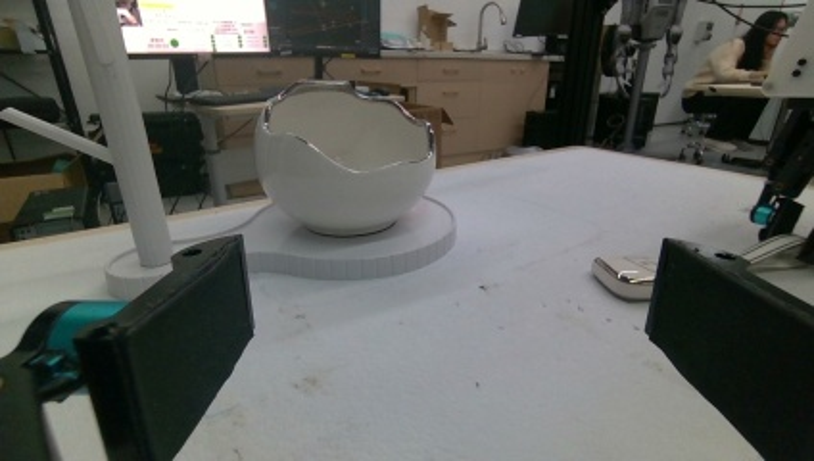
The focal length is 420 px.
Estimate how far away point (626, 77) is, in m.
3.33
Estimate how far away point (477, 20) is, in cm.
312.8
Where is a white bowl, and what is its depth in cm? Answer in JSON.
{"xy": [342, 146], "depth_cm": 35.8}
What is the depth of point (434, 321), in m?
0.23
